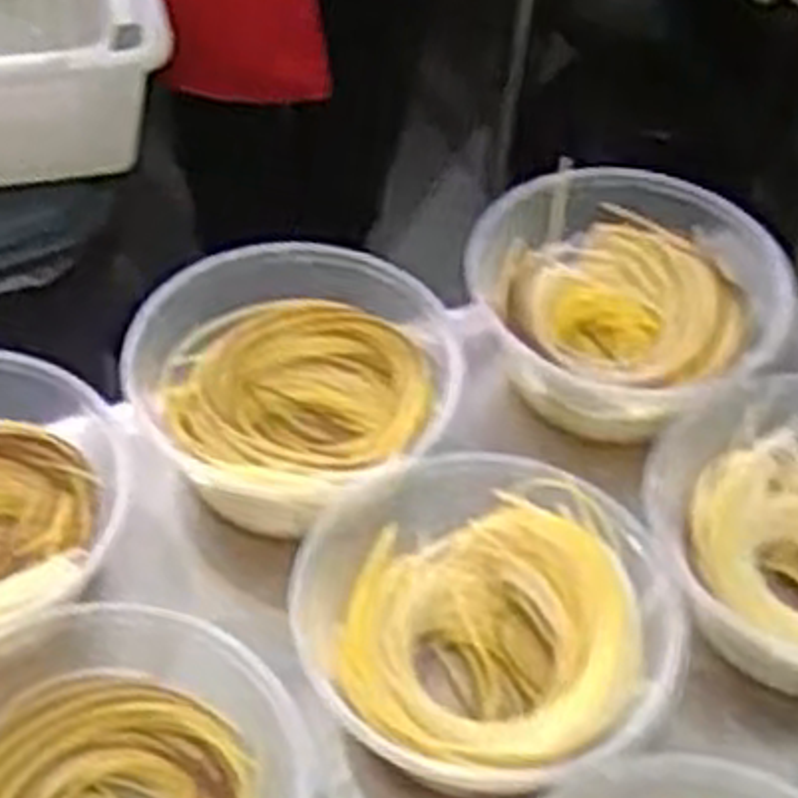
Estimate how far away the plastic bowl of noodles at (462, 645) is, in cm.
68.7
